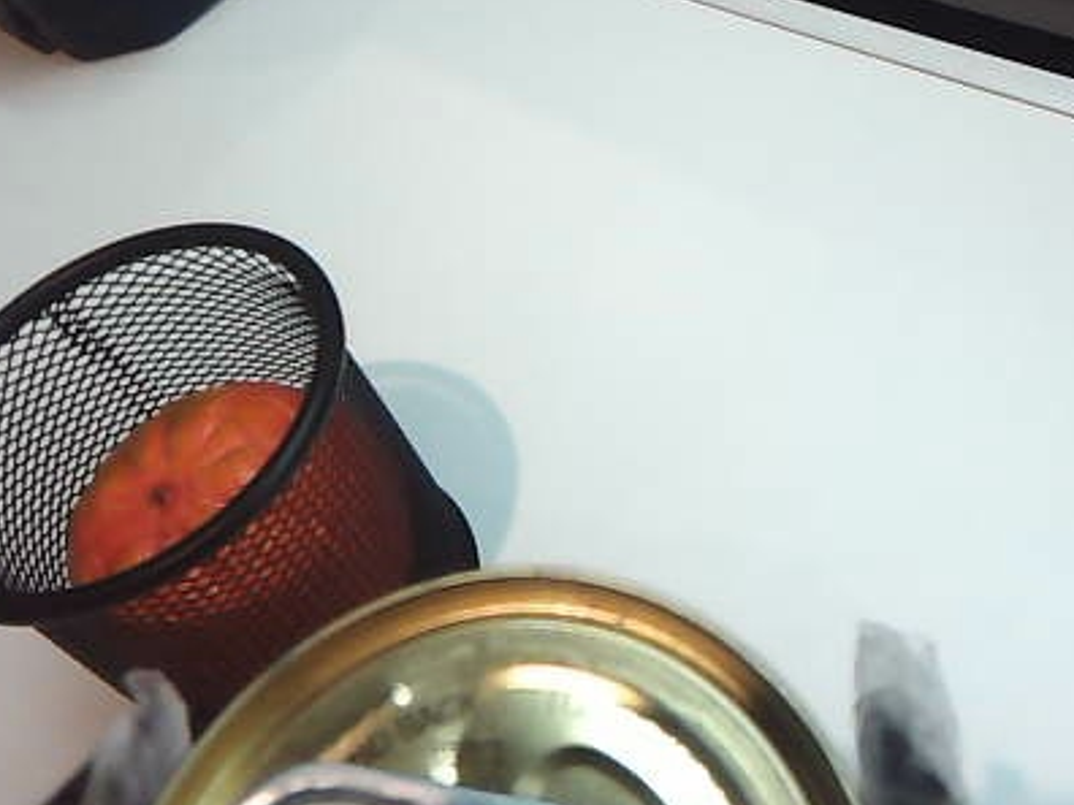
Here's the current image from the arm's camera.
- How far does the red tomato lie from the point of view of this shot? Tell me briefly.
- 25.9 cm, roughly.
